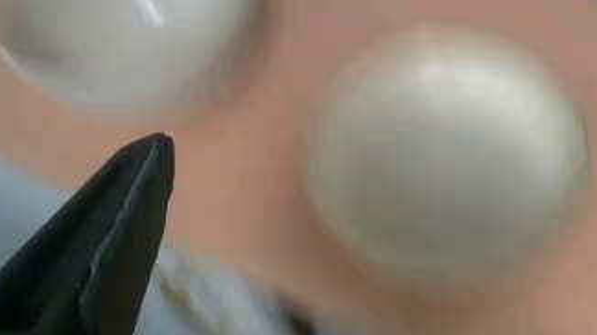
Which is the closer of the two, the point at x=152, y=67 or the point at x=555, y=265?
point at x=555, y=265
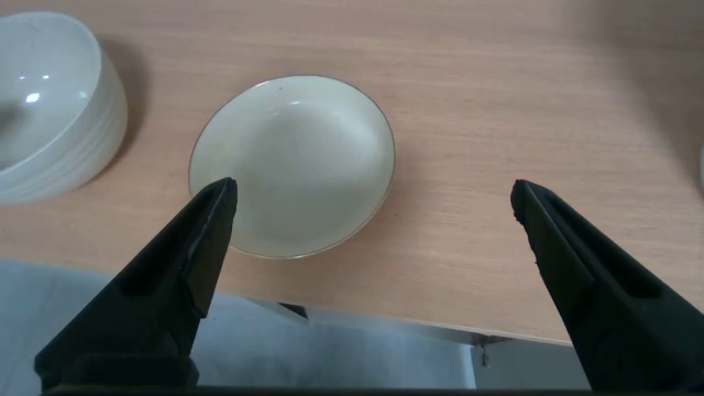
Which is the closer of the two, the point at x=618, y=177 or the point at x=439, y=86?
point at x=618, y=177
